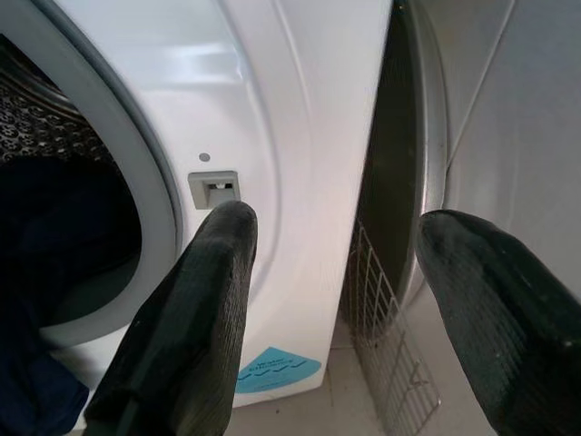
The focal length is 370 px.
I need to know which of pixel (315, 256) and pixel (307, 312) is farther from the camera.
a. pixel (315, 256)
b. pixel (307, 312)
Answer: b
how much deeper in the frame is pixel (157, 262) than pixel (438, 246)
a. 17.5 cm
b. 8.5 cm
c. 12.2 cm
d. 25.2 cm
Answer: a
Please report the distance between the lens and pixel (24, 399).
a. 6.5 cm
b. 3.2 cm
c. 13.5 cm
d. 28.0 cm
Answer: d
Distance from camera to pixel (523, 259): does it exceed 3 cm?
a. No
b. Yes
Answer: b
